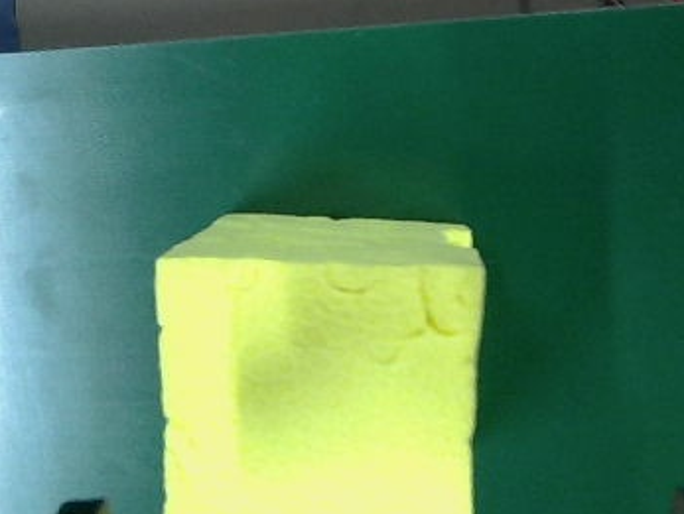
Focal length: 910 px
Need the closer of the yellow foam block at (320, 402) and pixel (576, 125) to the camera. The yellow foam block at (320, 402)
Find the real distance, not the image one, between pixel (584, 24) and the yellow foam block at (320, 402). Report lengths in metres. 0.106 metres
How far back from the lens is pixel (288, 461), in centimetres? 18.6 centimetres
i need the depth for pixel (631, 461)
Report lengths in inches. 9.0 inches
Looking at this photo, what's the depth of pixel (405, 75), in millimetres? 216 millimetres
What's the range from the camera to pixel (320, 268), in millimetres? 179 millimetres
